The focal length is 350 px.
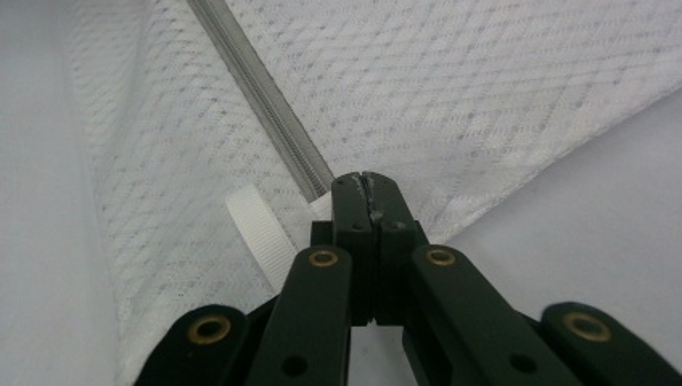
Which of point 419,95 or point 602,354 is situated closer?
point 602,354

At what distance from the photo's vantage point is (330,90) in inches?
4.96

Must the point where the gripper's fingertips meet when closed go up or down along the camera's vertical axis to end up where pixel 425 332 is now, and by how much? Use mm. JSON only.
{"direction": "down", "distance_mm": 20}

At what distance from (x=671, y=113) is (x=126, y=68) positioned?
8.52 inches

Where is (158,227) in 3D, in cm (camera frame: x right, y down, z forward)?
(-5.5, 1.1, 10.6)

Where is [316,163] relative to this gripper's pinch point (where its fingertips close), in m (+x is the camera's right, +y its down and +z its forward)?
(-0.016, -0.016, -0.002)

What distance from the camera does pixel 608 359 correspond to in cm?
4.7

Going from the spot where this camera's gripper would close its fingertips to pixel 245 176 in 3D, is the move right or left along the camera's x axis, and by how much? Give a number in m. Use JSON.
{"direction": "left", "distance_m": 0.038}

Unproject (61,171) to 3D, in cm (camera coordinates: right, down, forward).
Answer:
(-11.6, -0.9, 14.5)

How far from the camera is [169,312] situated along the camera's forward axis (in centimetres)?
9.2

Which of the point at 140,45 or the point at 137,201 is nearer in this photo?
the point at 137,201

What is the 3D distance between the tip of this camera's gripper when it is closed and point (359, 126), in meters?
0.028

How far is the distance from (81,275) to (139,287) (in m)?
0.041

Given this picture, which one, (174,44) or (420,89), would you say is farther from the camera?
(174,44)

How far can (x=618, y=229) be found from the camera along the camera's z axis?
0.332 feet

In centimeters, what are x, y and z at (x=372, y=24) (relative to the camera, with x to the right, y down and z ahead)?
(1.4, -7.1, 14.8)

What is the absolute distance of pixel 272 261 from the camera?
82 millimetres

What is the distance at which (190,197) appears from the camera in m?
0.108

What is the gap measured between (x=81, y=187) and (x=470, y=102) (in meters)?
0.150

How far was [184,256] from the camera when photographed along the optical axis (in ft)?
0.325

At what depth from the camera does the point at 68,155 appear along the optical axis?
148 mm

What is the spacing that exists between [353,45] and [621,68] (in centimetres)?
9.1

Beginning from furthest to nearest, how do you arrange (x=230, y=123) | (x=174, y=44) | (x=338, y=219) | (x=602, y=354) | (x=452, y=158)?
1. (x=174, y=44)
2. (x=230, y=123)
3. (x=452, y=158)
4. (x=338, y=219)
5. (x=602, y=354)

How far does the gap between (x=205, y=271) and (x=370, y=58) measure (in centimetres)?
9.4

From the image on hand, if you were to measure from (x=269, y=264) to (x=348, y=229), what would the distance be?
0.022 meters

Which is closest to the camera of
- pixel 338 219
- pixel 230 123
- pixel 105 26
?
pixel 338 219

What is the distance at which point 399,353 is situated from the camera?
96 mm
